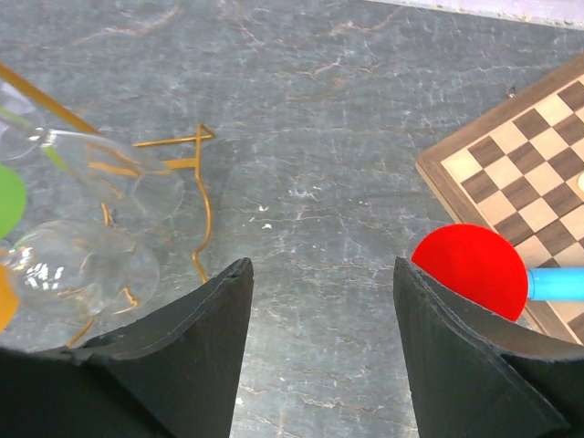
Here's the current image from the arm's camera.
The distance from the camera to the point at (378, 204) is 0.468 metres.
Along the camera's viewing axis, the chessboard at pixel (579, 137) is 0.408 metres out.
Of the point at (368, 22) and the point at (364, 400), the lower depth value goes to the point at (364, 400).
